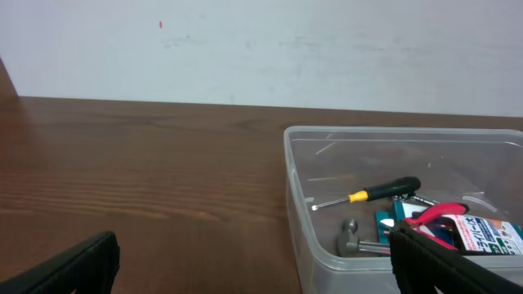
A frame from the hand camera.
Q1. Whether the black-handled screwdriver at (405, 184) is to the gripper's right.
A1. Yes.

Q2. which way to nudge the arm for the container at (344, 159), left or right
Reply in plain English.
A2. With respect to the fingers, the container at (344, 159) is located on the right.

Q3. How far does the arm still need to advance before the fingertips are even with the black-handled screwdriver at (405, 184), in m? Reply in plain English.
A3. In the pointing direction, the distance still to close between the jaws and the black-handled screwdriver at (405, 184) is 0.215 m.

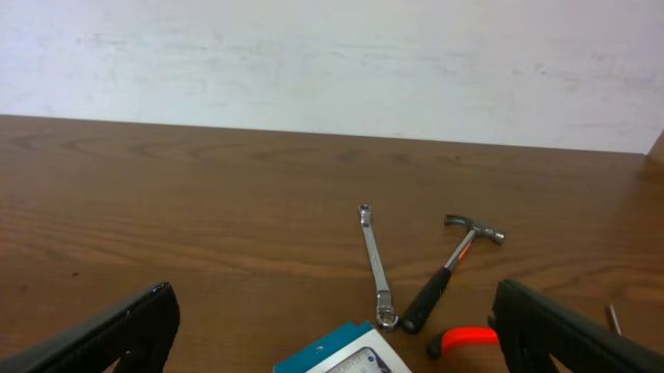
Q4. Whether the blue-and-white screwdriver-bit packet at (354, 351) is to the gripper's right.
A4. Yes.

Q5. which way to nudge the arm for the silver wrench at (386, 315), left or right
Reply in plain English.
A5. With respect to the fingers, the silver wrench at (386, 315) is located on the right.

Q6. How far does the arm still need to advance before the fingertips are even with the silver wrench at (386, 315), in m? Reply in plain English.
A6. In the pointing direction, the distance still to close between the jaws and the silver wrench at (386, 315) is 0.144 m.

